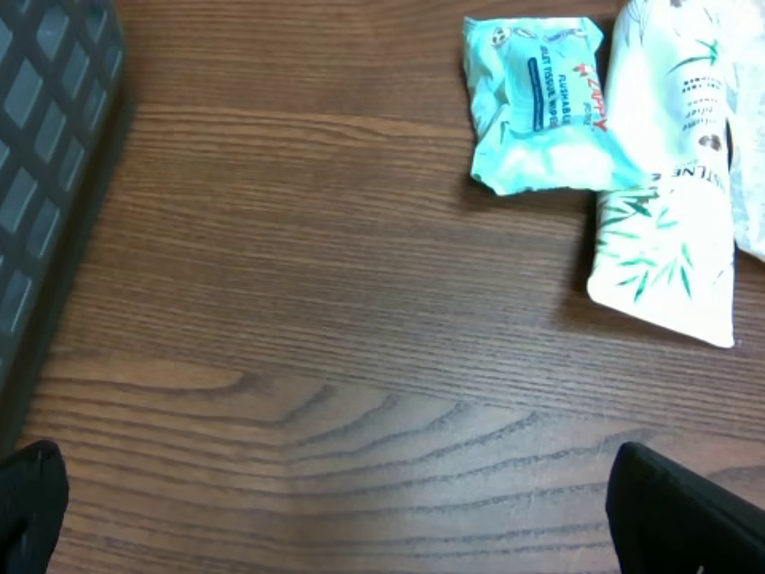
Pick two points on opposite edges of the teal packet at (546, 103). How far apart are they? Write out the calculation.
Real size ≈ 6.6 cm
Opposite edges: (472, 109), (602, 100)
Apparent size = √((602 − 472)² + (109 − 100)²) = 130 px
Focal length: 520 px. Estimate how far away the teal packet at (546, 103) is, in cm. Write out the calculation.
Distance from the camera = focal length × real size ÷ apparent size = 520 × 6.6 ÷ 130 = 26.4 cm
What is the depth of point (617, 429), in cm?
22.4
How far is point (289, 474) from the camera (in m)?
0.230
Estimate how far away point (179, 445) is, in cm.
23.9
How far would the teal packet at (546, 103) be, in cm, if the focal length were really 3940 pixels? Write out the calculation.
Distance from the camera = focal length × real size ÷ apparent size = 3940 × 6.6 ÷ 130 = 200.0 cm
